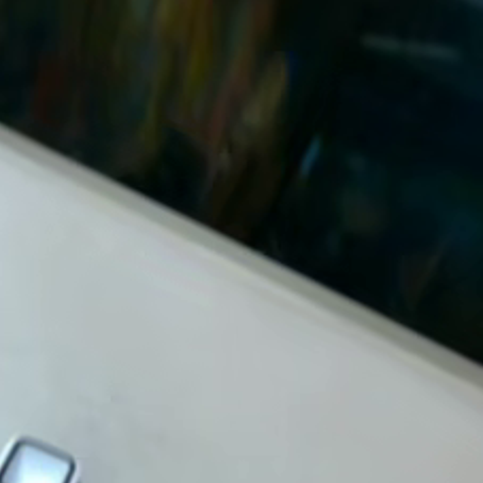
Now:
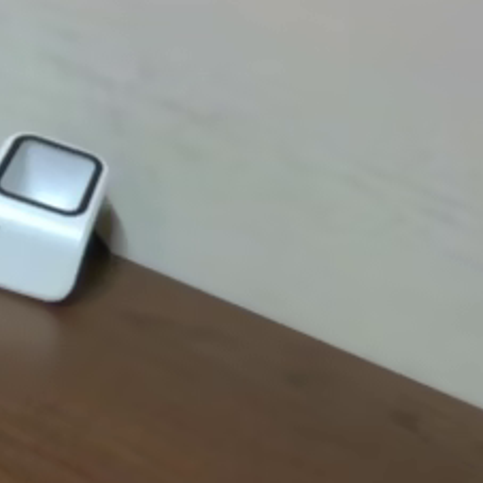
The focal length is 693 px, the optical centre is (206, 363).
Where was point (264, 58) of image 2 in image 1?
[199, 403]
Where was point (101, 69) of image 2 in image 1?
[84, 392]
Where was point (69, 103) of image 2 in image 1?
[58, 410]
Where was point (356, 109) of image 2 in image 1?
[259, 445]
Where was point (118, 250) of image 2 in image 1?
out of view
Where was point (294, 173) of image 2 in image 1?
[214, 480]
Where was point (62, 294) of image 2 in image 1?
out of view
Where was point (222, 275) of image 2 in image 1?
out of view
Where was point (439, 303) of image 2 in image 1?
out of view
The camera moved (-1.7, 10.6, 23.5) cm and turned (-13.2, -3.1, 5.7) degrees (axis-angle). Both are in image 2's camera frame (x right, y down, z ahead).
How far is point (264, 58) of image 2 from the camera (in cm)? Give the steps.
Same point in image 1: (199, 403)
Lens distortion: small
Corrected for the turn = (199, 403) rotated by (13.2, 3.1, -5.7) degrees = (233, 241)
Parallax in y = 241 − 58 = 183 px
Pixels from centre = 241 − 363 = -122 px
Depth = (focal length × move down − pixels from centre × move ahead) / parallax = (693 × 10.6 − (-122) × 23.5) / 183 = (7345.8 − (-2867)) / 183 = 10212.8 / 183 = 55.8 cm
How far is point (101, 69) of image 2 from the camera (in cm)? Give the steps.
Same point in image 1: (84, 392)
Lens distortion: small
Corrected for the turn = (84, 392) rotated by (13.2, 3.1, -5.7) degrees = (116, 242)
Parallax in y = 242 − 69 = 173 px
Pixels from centre = 242 − 363 = -121 px
Depth = (focal length × move down − pixels from centre × move ahead) / parallax = (693 × 10.6 − (-121) × 23.5) / 173 = (7345.8 − (-2843.5)) / 173 = 10189.3 / 173 = 58.9 cm
